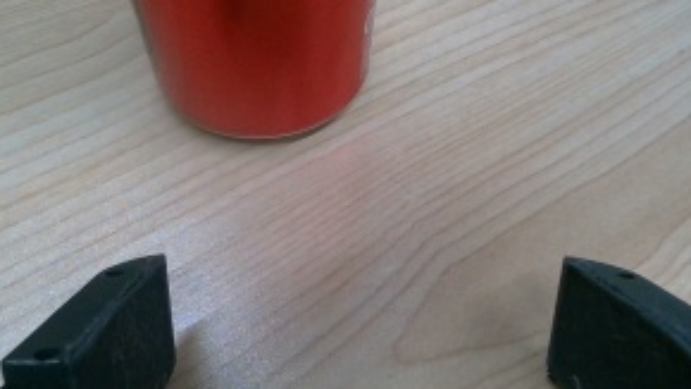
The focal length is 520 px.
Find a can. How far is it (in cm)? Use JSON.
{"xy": [256, 48], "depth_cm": 10.8}
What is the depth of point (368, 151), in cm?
13.0
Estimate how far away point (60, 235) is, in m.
0.118
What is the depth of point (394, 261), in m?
0.115
